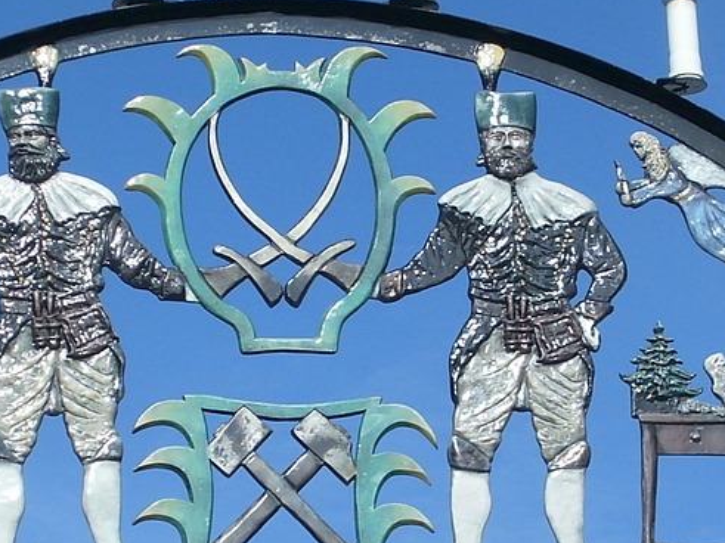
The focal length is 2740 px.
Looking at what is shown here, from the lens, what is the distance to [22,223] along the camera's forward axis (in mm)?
11865

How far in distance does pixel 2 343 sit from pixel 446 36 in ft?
8.02

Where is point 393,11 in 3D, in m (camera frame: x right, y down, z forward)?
(0.14, -1.17, 12.32)

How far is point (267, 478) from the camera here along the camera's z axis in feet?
37.5

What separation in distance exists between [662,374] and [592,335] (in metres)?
0.35

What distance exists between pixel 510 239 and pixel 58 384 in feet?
6.75

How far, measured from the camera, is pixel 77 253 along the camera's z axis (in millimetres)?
11853

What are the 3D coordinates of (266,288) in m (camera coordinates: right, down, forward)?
(-0.42, 0.07, 11.98)

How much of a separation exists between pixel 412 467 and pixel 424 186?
4.51 feet

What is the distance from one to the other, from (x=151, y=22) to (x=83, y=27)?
0.30 metres

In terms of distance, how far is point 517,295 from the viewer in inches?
468

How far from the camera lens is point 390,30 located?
12388mm

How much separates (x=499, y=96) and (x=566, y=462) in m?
1.74

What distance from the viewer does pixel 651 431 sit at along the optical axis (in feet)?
38.1

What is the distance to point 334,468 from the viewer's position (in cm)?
1149

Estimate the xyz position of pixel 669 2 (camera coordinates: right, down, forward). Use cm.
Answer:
(143, -125, 1275)

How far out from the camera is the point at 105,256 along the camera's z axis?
467 inches

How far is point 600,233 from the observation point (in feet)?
39.5
